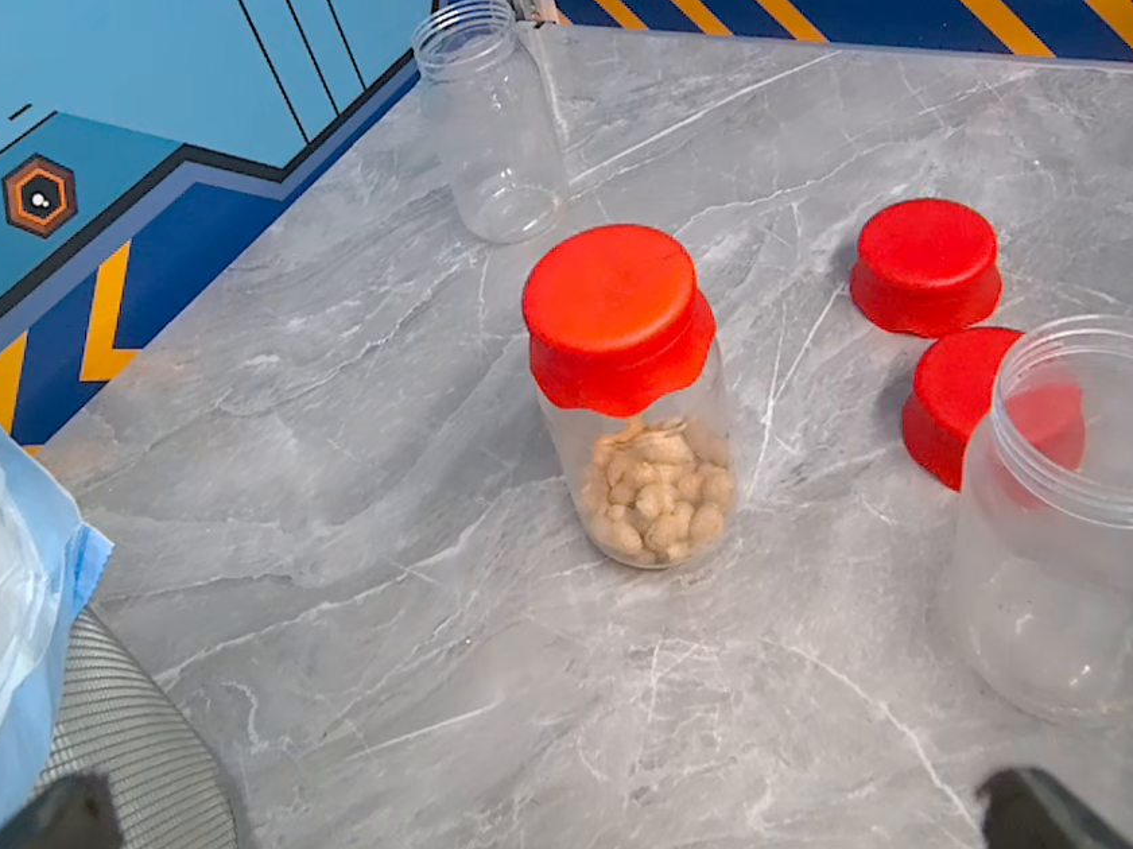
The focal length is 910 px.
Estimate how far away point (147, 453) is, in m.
0.530
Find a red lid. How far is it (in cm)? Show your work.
Pixel: (624, 330)
Edge pixels: (579, 235), (646, 404)
Size in the image = √((646 - 579)² + (404 - 235)²) = 182 px
Physical size ≈ 6.8 cm
Distance = focal length · physical size / size in the image = 910 · 6.8 / 182 = 34.0 cm
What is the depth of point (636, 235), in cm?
34.7
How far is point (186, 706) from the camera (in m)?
0.406
